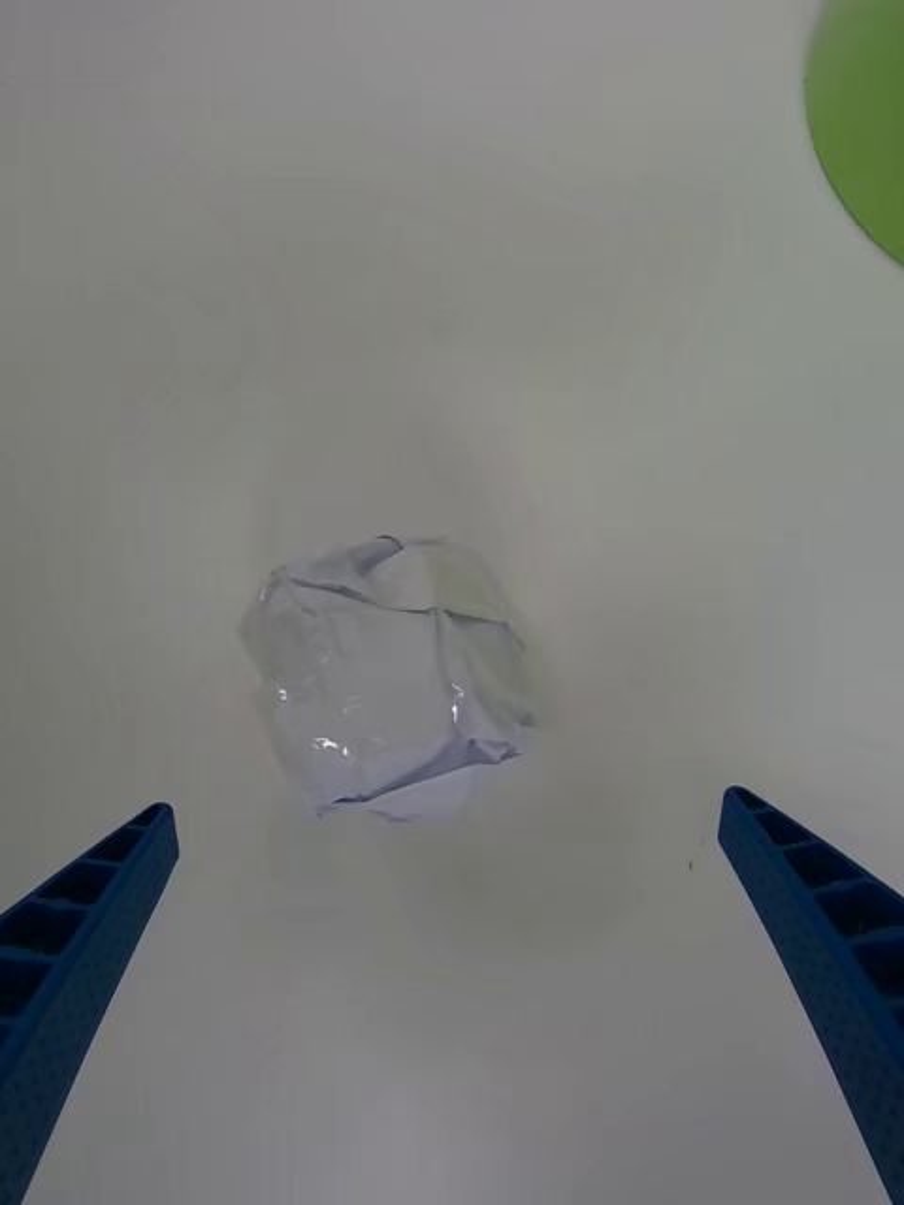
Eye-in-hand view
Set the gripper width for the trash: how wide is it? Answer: 6.3 cm.
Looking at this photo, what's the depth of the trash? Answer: 16.8 cm.
